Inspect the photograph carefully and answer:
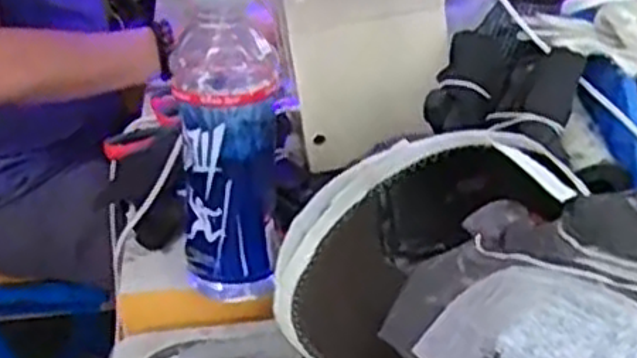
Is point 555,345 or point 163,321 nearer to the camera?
point 555,345

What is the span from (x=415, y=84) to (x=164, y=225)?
0.243 m

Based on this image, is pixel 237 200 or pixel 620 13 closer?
pixel 237 200

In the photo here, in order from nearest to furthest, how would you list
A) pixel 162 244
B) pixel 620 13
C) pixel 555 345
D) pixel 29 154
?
pixel 555 345
pixel 162 244
pixel 620 13
pixel 29 154

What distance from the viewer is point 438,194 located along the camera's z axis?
2.035 feet

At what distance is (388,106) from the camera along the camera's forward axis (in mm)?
762

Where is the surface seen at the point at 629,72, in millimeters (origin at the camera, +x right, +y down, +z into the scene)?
(236, -80, 691)

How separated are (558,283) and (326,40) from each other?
16.19 inches

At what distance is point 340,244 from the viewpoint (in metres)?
0.576

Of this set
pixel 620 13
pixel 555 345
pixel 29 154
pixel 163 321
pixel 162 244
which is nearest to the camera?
pixel 555 345

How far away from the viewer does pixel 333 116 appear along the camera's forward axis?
761 millimetres

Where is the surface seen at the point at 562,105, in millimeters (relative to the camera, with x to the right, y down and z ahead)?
(182, -54, 672)

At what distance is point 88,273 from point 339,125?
481 mm

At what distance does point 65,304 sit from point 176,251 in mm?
549

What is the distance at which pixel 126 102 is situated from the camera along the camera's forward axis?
3.408ft

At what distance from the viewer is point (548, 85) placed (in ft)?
2.225

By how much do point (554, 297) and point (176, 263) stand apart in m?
0.385

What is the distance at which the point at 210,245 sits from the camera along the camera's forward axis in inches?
23.57

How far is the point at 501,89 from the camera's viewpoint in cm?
70.8

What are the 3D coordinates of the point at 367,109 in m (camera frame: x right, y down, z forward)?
(0.041, -0.059, 0.761)

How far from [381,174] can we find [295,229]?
7.1 centimetres

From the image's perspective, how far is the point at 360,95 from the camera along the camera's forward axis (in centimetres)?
75.7

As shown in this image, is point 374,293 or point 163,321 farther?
point 163,321
